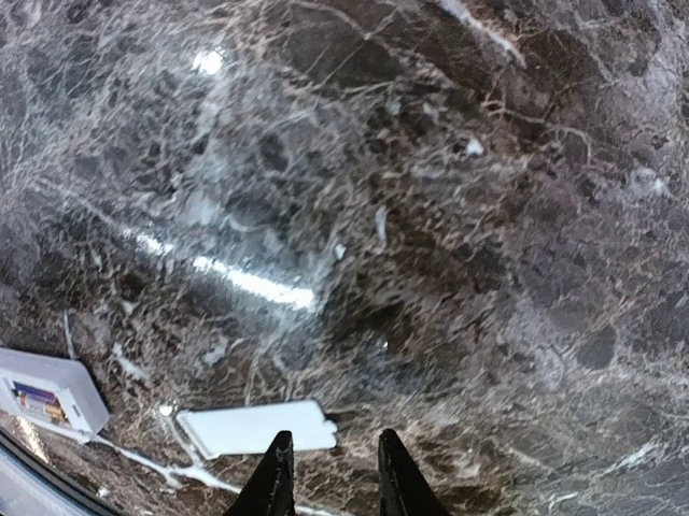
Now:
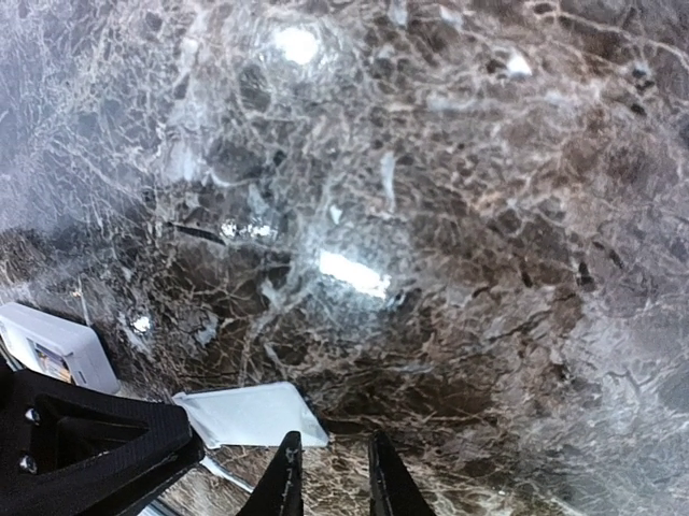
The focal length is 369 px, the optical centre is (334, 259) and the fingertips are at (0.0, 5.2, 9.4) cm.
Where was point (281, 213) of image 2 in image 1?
[294, 251]
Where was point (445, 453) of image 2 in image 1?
[424, 424]
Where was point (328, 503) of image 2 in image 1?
[324, 490]
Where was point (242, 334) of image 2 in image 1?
[252, 351]
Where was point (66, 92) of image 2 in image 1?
[58, 133]
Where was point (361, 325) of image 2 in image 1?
[357, 332]
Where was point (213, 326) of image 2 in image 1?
[223, 347]
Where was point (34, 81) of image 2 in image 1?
[14, 116]
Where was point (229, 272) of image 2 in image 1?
[242, 300]
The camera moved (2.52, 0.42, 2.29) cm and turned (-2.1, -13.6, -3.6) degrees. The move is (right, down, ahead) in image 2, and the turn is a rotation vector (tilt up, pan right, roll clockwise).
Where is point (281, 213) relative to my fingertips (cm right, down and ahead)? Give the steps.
Same point in image 1: (294, 251)
Lens distortion: small
With the camera's turn undone = (294, 251) rotated by (2.1, 13.6, 3.6) degrees = (383, 238)
Parallax in x = 383 - 281 = 102 px
Pixels from centre = 383 - 334 = 49 px
Depth = (focal length × move right - pixels from centre × move ahead) / parallax = (369 × 2.52 - 49 × 2.29) / 102 = (929.88 - 112.21) / 102 = 817.67 / 102 = 8.0 cm
Right of the camera = (x - centre x) × depth / focal length = (281 - 334) × 8.0 / 369 = -1.1 cm
Down from the camera = (y - centre y) × depth / focal length = (213 - 259) × 8.0 / 369 = -1.0 cm
Offset = (right, down, depth) - fingertips = (-1.1, -1.0, 8.0) - (0.0, 5.2, 9.4) = (-1.1, -6.2, -1.4) cm
Would closing now pinch that exact spot? no
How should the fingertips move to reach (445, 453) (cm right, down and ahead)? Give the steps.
Same point in image 1: (424, 424)
Lens distortion: too large to triangulate
Depth by eye ≈ 8.7 cm
Right of the camera ≈ 3.0 cm
Down from the camera ≈ 5.2 cm
Offset = (right, down, depth) - fingertips = (3.0, 5.2, 8.7) - (0.0, 5.2, 9.4) = (3.0, 0.0, -0.7) cm
Would closing now pinch that exact spot? maybe
